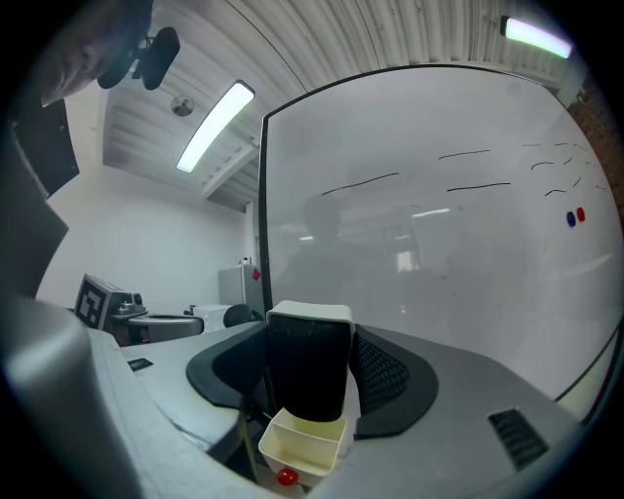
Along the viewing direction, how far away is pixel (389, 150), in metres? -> I'd say 0.203 m.
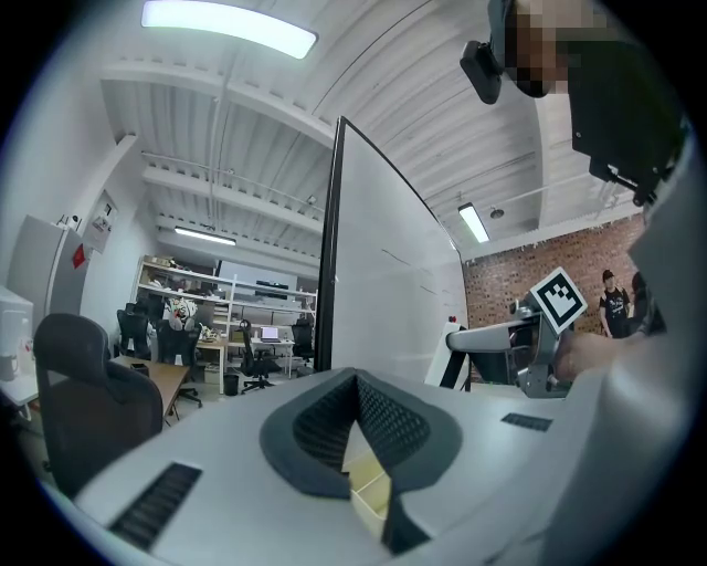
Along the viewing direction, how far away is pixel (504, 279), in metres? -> I'd say 2.788 m.
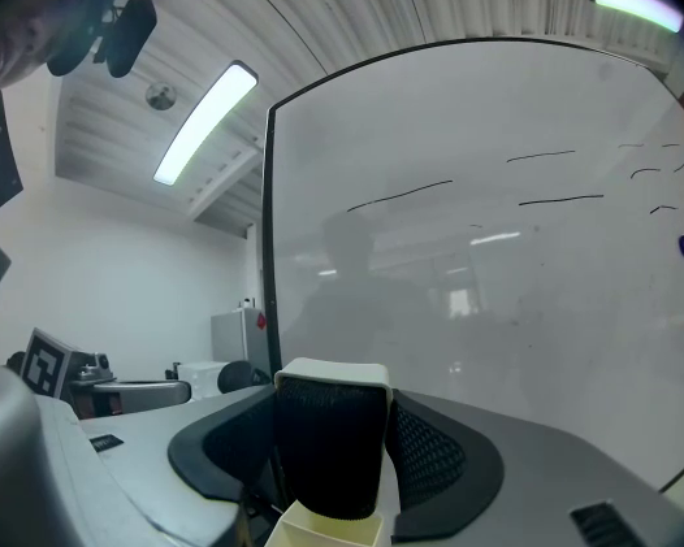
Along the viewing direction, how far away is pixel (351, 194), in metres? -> I'd say 0.244 m.
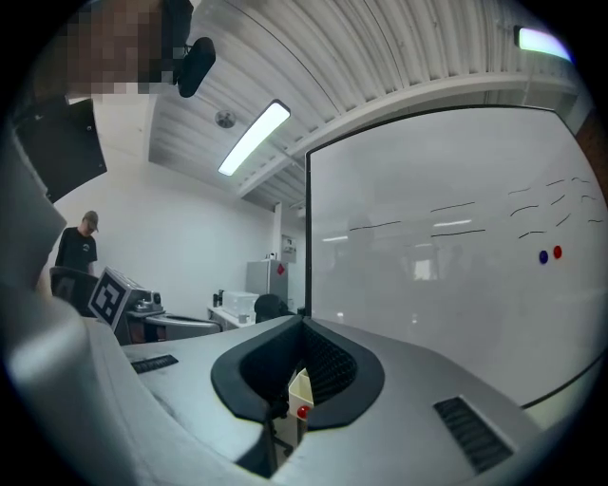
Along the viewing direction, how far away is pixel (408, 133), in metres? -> I'd say 0.323 m.
